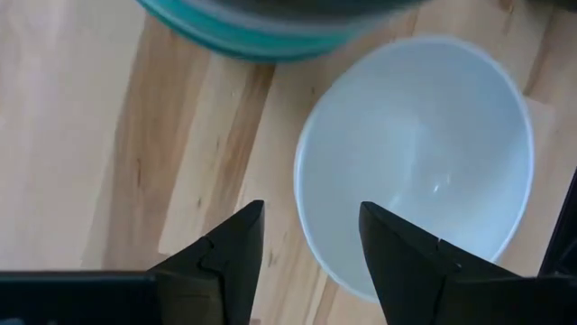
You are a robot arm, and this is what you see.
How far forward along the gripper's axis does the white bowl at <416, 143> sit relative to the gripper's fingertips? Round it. About 0.12 m along the axis.
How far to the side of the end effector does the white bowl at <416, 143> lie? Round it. About 0.09 m right.
